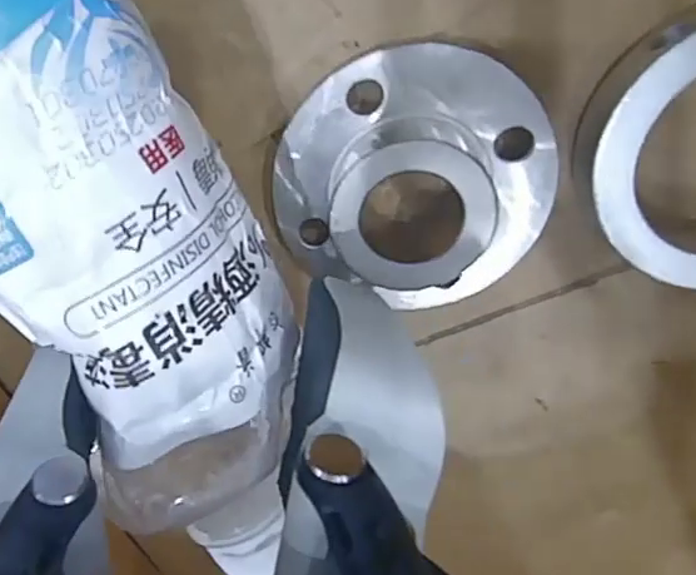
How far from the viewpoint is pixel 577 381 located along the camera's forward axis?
0.516ft

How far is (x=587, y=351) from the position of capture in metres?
0.154

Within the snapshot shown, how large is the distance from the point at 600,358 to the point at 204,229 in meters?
0.102

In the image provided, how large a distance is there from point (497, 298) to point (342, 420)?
2.57 inches

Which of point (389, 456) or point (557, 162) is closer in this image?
point (389, 456)

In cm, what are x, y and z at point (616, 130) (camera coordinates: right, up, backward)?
(4.9, 2.9, -12.6)

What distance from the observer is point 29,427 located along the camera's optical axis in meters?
0.089

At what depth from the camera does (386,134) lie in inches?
5.16

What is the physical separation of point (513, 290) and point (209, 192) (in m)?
0.080

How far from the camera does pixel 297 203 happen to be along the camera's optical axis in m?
0.140

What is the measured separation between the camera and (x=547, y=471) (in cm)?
16.8

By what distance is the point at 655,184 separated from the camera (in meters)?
0.137

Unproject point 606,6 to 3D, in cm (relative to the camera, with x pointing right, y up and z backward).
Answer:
(4.7, 5.1, -12.2)

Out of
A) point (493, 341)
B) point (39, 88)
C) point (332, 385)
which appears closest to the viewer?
point (39, 88)

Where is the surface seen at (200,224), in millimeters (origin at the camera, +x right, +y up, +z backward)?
(-23, 9, -95)

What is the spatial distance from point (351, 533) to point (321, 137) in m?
0.082

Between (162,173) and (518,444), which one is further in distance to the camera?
(518,444)

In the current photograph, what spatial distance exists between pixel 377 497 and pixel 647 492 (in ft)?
0.365

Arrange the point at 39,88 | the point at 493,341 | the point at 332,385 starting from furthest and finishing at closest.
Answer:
the point at 493,341 → the point at 332,385 → the point at 39,88

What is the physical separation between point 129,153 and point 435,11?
0.230 feet

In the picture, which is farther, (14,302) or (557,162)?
(557,162)

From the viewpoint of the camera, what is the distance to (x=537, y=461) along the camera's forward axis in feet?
0.551

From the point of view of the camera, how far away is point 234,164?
0.455 ft
